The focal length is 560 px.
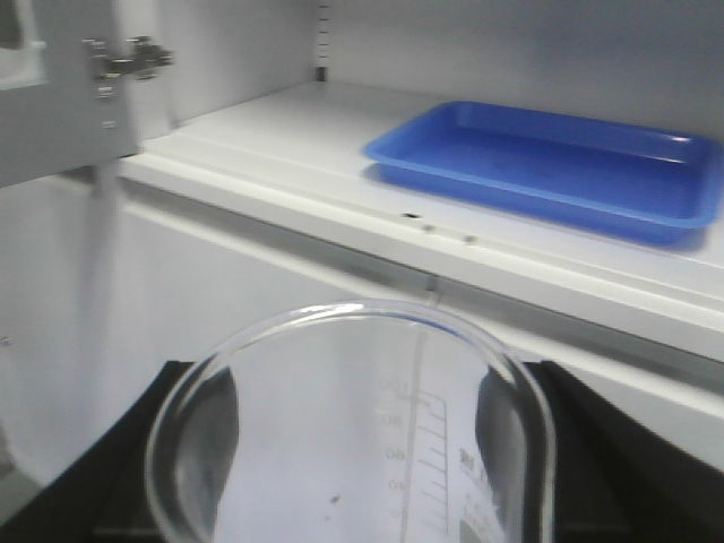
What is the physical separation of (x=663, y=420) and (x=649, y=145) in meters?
0.365

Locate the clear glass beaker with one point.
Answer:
(350, 441)

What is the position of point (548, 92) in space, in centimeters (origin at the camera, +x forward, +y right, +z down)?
(80.4, 26.9, -23.1)

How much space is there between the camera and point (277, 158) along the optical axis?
2.105 ft

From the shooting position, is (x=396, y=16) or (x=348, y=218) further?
(x=396, y=16)

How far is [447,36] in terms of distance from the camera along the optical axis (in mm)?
848

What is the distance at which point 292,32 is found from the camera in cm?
88.8

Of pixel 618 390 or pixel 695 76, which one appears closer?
pixel 618 390

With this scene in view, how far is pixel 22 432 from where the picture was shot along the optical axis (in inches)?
47.22

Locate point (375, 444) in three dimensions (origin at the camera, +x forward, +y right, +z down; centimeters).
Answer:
(19.0, 0.5, 6.5)

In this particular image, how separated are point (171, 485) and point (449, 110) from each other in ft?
2.269

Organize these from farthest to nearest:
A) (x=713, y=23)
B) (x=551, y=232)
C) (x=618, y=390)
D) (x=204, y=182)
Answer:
(x=713, y=23) > (x=204, y=182) > (x=551, y=232) > (x=618, y=390)

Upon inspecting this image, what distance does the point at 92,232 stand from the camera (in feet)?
2.381

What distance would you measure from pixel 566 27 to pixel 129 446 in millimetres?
812

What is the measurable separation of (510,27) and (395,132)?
304mm

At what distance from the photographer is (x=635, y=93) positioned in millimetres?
745

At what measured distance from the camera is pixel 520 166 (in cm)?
62.1

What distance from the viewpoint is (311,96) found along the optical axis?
88.5 centimetres
